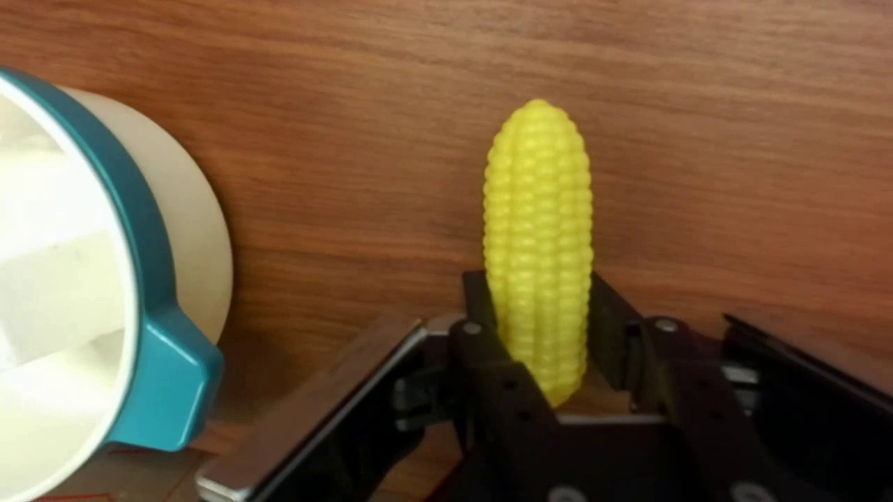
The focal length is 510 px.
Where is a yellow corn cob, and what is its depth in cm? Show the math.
Position in the image: (538, 192)
Edge pixels: (484, 253), (592, 252)
Apparent span = √((592 - 484)² + (253 - 252)²) = 108 px
Physical span ≈ 3.2 cm
Distance = focal length × physical span / apparent span = 510 × 3.2 / 108 = 15.1 cm
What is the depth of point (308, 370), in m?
0.201
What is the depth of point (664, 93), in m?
0.169
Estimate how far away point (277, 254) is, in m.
0.195
